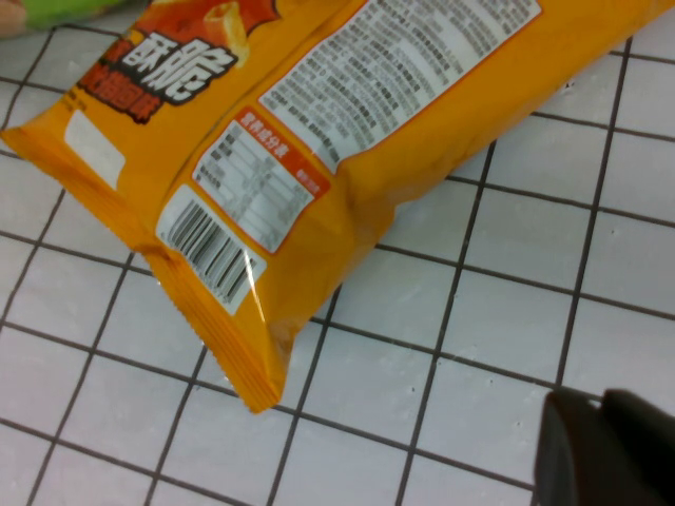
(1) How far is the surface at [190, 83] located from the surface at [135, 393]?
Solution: Around 12.9 cm
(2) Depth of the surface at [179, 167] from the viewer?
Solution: Around 22.2 cm
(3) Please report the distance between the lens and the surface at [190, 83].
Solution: Around 22.8 cm
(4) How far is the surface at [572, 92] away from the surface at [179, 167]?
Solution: Around 17.9 cm
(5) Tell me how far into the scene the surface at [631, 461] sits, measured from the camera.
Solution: Around 9.2 cm
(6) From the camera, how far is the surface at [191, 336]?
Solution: Around 27.4 cm
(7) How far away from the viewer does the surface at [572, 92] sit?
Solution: Around 29.0 cm
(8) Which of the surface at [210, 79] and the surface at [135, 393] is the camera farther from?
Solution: The surface at [135, 393]
